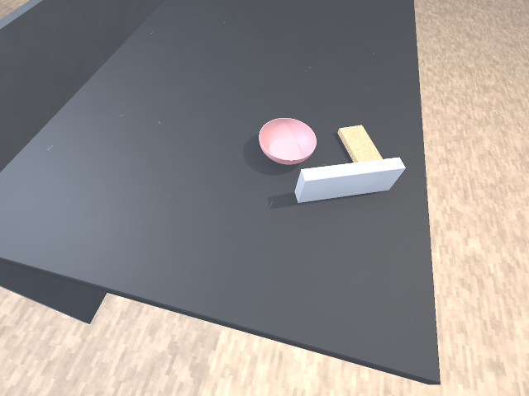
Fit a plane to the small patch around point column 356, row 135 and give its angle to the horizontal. 0°
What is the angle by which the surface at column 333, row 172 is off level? 1°
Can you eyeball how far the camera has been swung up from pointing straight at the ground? 33°
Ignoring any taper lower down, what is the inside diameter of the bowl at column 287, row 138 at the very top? 98 mm
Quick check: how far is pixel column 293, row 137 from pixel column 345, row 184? 147 mm
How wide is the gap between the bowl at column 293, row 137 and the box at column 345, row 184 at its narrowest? 39 mm
